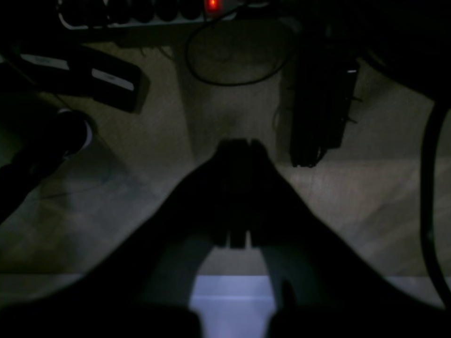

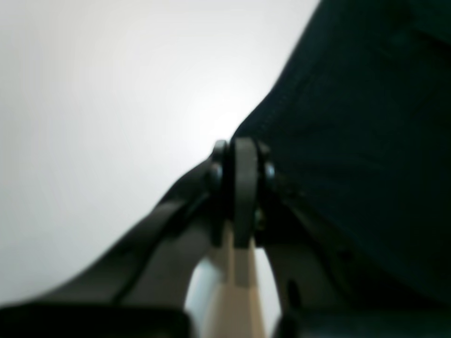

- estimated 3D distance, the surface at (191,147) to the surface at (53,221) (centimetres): 6.5
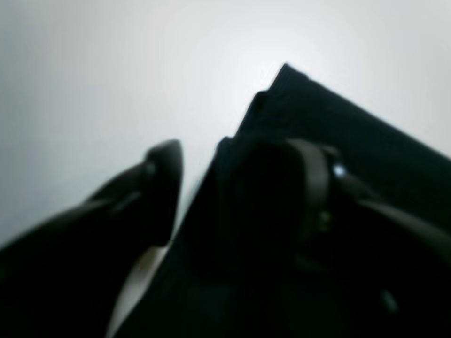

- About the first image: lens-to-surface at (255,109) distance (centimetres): 59.1
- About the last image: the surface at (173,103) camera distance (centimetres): 16.6
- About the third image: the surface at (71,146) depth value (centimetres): 15.9
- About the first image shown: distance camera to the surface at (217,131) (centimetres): 63.2
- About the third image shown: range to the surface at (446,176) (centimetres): 14.5
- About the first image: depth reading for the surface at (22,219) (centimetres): 88.9
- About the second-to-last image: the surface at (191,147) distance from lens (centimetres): 12.1
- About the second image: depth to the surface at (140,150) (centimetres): 11.8
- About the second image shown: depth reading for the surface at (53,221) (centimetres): 10.6
